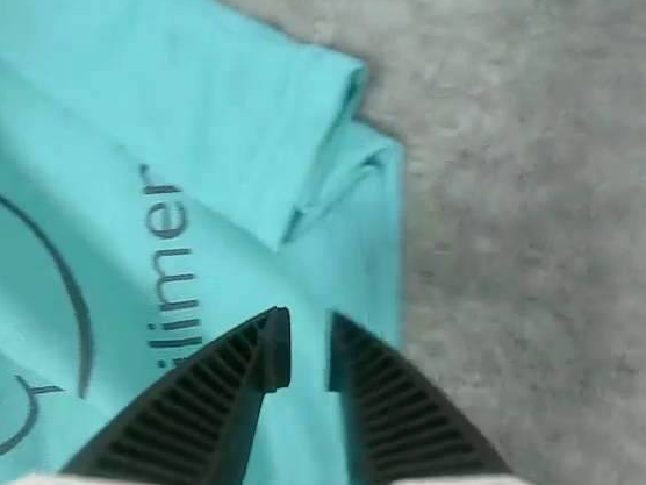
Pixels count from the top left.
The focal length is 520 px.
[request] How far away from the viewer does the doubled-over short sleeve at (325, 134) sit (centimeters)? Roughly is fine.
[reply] 16 centimeters.
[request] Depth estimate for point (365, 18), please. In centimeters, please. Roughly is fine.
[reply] It's about 17 centimeters away.
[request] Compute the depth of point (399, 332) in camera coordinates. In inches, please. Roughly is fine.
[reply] About 7 inches.
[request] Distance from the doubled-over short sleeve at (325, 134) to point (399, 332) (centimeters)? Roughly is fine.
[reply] Best guess: 7 centimeters.
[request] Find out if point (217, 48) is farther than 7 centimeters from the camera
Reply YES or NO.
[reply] YES
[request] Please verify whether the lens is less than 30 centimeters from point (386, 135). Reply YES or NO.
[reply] YES
